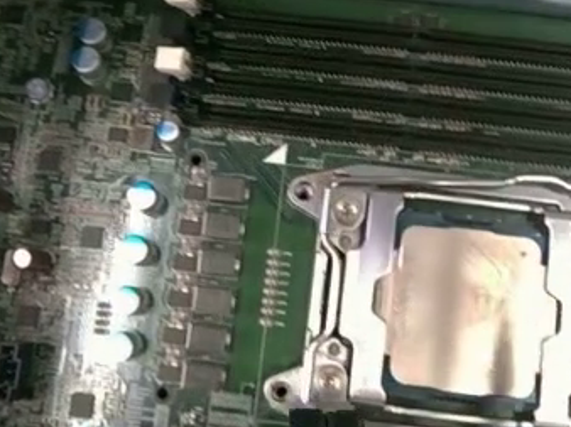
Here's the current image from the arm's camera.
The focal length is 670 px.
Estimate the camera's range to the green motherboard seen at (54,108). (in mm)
About 197 millimeters.
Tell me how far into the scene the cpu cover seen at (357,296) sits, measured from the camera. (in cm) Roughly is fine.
Roughly 18 centimeters.
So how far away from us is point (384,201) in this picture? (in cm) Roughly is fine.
That's 19 centimeters.
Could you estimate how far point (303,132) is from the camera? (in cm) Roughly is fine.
Point (303,132) sits about 19 centimeters away.
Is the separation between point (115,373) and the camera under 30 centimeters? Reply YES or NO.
YES
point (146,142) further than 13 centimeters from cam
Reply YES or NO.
YES
